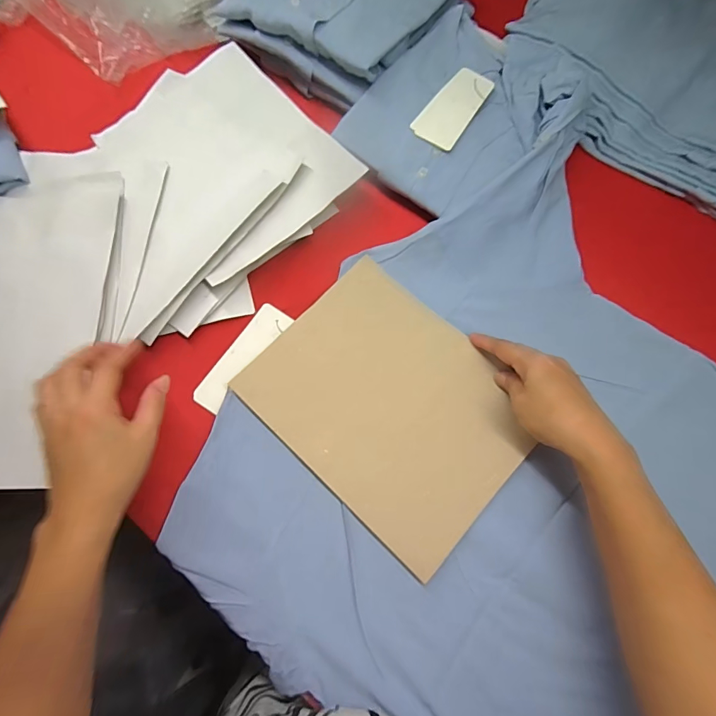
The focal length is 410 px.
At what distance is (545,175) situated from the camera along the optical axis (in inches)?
17.62

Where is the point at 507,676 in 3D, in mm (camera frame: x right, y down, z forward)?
(123, 263, 340)

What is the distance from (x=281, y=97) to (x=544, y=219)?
1.083 ft

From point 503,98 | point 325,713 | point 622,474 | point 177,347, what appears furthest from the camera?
point 503,98

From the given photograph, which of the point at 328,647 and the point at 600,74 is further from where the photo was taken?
the point at 600,74

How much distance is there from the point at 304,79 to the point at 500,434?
0.46 metres

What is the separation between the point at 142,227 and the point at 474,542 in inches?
17.96

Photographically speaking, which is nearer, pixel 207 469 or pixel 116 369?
pixel 116 369

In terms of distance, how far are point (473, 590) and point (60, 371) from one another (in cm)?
38.6

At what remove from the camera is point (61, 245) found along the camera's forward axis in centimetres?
43.5

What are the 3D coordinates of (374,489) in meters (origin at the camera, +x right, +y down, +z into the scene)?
(0.015, 0.120, 0.376)

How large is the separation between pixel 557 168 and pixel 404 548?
1.425ft

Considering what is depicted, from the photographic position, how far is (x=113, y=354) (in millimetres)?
344

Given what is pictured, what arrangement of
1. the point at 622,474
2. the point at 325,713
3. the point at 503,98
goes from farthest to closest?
the point at 503,98 → the point at 325,713 → the point at 622,474

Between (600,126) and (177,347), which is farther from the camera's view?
(600,126)

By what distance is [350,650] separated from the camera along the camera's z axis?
34.3cm

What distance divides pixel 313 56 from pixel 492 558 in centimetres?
56.0

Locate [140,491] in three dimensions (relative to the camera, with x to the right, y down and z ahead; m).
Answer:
(-0.200, 0.122, 0.381)

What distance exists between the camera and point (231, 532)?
14.76 inches

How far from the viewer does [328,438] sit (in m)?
0.39

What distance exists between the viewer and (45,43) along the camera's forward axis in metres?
0.53

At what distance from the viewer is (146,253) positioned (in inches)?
16.93

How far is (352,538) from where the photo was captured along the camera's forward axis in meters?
0.37
